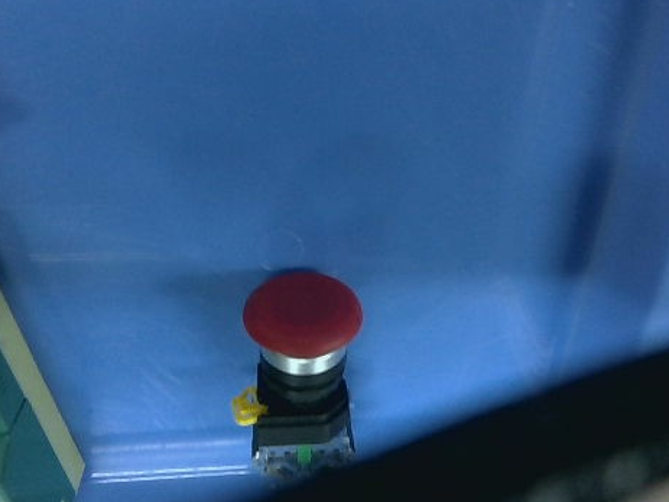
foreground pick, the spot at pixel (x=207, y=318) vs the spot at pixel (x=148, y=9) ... spot at pixel (x=148, y=9)
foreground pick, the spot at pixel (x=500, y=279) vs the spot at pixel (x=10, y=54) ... spot at pixel (x=10, y=54)
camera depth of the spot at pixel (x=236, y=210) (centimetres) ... 22.1
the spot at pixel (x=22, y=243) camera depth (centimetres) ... 22.0
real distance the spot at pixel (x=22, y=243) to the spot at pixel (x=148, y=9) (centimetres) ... 8.6
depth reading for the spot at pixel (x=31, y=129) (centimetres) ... 20.2
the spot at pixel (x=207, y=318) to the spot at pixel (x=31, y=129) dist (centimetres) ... 8.4
